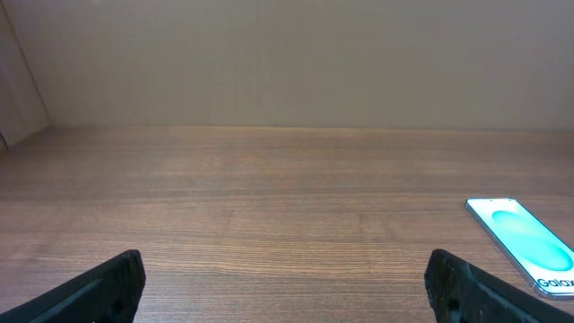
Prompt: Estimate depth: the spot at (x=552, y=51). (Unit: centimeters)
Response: Close to 53.7 cm.

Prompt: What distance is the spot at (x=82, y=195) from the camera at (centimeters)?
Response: About 41.9 cm from the camera.

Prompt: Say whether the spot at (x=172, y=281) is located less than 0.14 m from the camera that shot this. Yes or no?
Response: no

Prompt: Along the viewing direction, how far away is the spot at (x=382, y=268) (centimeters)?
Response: It's roughly 30.6 cm from the lens.

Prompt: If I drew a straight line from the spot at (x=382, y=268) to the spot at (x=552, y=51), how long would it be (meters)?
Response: Best guess: 0.558 m.

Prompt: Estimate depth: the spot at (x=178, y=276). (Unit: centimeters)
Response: It's 29.7 cm away.

